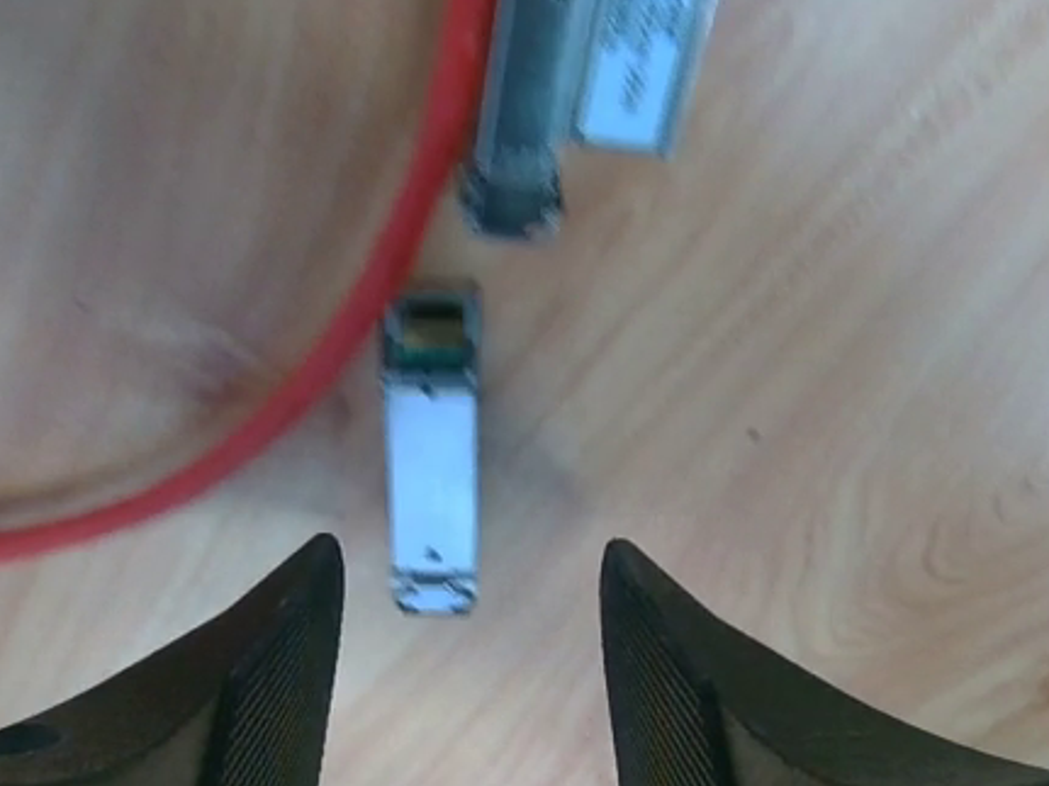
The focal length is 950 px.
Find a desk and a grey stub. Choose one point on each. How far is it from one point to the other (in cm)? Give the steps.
Desk: pixel (901, 463), depth ≈ 15.2 cm
Grey stub: pixel (432, 473), depth ≈ 14.1 cm
Offset in the image plane ≈ 7.5 cm
Depth offset = 15.2 - 14.1 = 1.1 cm
Total distance = √(offset in the image plane² + depth offset²) = √(7.5² + 1.1²) = 7.6 cm
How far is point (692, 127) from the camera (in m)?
0.116
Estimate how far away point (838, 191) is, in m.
0.122
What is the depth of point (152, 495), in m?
0.154
